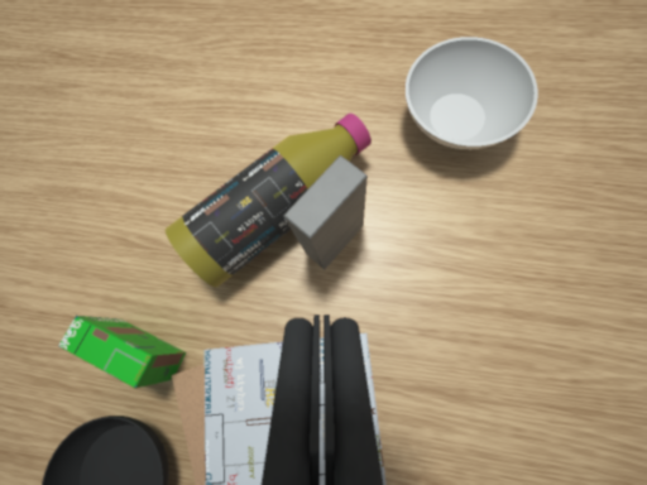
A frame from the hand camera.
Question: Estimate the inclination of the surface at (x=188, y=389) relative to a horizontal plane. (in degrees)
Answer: Roughly 0°.

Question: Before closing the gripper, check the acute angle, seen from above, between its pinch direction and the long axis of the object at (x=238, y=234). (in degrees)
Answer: Roughly 39°.

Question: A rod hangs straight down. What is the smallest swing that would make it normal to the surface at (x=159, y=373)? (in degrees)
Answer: Roughly 90°.

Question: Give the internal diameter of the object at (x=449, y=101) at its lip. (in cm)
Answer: Roughly 9 cm.

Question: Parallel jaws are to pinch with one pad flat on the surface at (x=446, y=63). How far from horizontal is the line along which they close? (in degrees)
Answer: Roughly 33°.

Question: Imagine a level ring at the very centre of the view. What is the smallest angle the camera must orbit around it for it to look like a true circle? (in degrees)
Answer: Roughly 16°.

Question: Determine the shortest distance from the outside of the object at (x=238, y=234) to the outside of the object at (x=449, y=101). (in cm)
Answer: Roughly 4 cm.

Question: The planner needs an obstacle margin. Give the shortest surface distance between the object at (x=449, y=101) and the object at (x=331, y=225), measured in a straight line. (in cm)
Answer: Roughly 8 cm.

